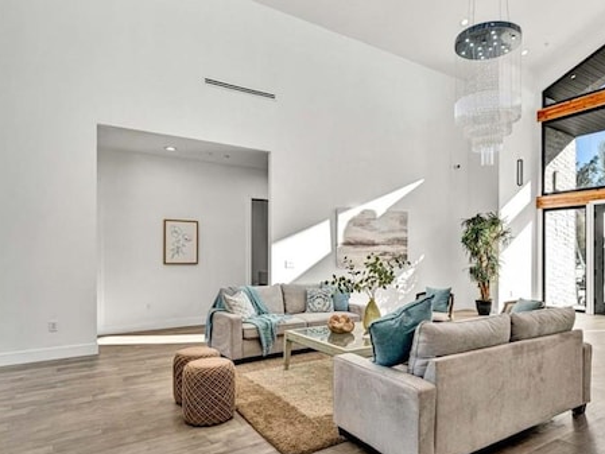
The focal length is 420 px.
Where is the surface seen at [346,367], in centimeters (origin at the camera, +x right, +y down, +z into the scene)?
(30, 93, 277)

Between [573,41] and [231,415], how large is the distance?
9231mm

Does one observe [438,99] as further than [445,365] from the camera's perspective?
Yes

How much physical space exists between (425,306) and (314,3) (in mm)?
5663

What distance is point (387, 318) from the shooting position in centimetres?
270

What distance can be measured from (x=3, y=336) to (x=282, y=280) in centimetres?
346

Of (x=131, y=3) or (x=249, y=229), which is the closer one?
(x=131, y=3)

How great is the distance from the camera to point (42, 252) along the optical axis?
519cm

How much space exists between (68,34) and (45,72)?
550 millimetres

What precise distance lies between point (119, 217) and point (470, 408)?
5766 millimetres

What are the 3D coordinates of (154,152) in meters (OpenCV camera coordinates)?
(-2.27, -1.15, 6.81)

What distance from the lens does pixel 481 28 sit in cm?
448

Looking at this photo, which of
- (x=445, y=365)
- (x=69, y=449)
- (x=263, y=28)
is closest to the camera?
(x=445, y=365)

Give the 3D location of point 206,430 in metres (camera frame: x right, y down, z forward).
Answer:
(-0.68, 1.47, 3.10)

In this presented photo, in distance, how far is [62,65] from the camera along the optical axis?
532 cm

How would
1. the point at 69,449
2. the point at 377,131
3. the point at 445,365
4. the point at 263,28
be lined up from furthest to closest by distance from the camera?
1. the point at 377,131
2. the point at 263,28
3. the point at 69,449
4. the point at 445,365

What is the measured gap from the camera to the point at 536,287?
8775 mm

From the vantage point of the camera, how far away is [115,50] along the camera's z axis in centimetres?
559

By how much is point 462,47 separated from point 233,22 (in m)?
3.41

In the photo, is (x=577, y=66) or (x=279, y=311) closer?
(x=279, y=311)

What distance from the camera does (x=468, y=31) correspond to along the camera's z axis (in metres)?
4.57

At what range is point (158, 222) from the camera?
22.7 feet

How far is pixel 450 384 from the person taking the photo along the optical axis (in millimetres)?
2300
